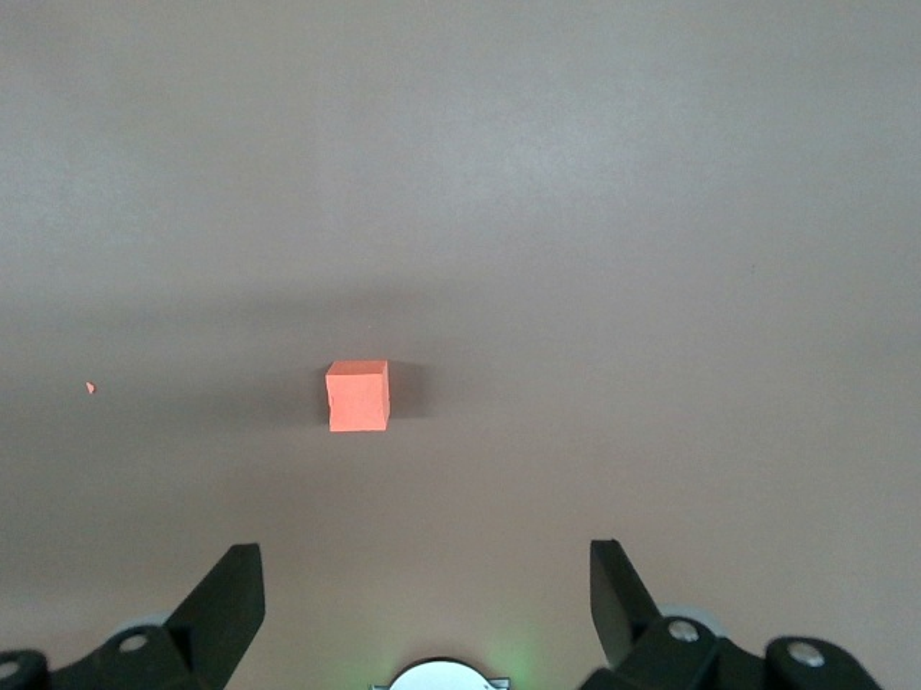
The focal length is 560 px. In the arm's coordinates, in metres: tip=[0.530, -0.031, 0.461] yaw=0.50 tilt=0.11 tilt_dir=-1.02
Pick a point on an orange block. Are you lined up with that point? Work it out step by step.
Orange block: at (357, 393)
Spot straight below the gripper: (447, 307)
Offset right in the image ≈ -0.094 m
Offset up in the image ≈ -0.078 m
Image right, in the arm's axes = (cos(yaw), sin(yaw)) = (cos(0.50), sin(0.50)) = (0.878, 0.479)
Image up, in the arm's axes = (-sin(yaw), cos(yaw)) = (-0.479, 0.878)
Move = offset right × image right + offset up × image up = -0.094 × (0.878, 0.479) + (-0.078) × (-0.479, 0.878) = (-0.045, -0.114) m
Target = tip + move = (0.530, -0.031) + (-0.045, -0.114) = (0.485, -0.145) m
Length of the move = √((-0.045)² + (-0.114)²) = 0.123 m
Lined up (within 0.02 m)? 0.123 ≥ 0.02, so no
